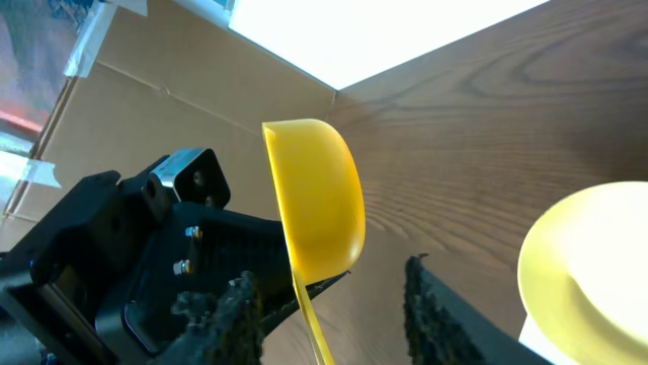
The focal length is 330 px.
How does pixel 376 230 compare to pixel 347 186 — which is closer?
pixel 347 186

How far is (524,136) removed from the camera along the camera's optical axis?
0.377 metres

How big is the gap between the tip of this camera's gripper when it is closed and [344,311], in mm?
490

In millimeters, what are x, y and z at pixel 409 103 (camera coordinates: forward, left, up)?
(617, -167, 144)

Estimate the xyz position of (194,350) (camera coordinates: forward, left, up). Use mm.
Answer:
(62, 24, -32)

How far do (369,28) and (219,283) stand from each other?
63.7cm

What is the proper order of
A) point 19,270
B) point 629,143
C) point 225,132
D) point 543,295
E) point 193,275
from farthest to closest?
1. point 225,132
2. point 629,143
3. point 543,295
4. point 193,275
5. point 19,270

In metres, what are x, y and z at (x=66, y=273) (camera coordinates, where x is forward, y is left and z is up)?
(0.106, 0.083, -0.030)

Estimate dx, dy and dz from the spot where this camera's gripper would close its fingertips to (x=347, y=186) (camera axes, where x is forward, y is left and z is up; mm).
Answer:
(28, -10, 33)

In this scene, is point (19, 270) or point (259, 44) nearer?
point (19, 270)

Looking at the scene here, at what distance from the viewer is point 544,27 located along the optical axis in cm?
41.1

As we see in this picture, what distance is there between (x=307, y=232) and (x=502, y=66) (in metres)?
0.452

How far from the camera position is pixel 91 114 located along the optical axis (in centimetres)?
75.2

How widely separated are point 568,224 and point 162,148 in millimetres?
820

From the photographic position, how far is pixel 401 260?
47.8cm

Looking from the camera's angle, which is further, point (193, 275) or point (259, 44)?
point (259, 44)

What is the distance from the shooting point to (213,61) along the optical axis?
0.846 meters

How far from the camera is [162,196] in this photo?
0.496 ft

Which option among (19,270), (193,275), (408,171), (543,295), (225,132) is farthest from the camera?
(225,132)

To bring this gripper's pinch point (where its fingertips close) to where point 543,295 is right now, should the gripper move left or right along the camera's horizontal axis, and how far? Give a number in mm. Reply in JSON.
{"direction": "right", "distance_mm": 162}

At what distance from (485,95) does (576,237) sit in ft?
0.886

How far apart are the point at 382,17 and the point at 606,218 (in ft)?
1.632

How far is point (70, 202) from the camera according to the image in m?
0.122

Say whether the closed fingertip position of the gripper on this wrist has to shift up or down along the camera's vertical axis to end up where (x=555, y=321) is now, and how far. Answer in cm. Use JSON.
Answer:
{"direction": "down", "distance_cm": 6.3}

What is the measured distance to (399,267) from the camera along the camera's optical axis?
0.476 metres

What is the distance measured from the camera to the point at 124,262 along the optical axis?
0.406 ft

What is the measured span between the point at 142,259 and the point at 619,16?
475mm
